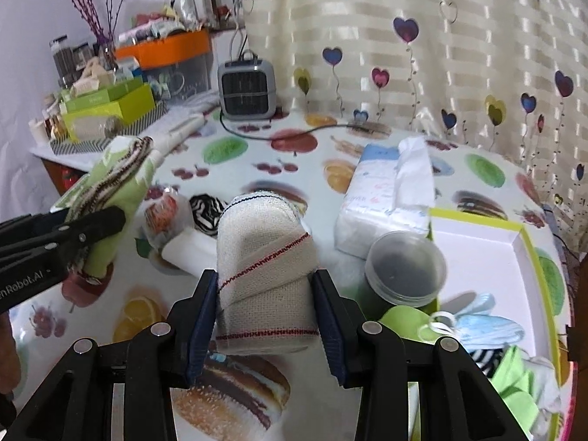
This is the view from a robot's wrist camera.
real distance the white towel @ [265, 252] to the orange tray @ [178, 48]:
715 mm.
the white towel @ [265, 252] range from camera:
110 mm.
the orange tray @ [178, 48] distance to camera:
609 mm.
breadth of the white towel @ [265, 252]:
39 mm.
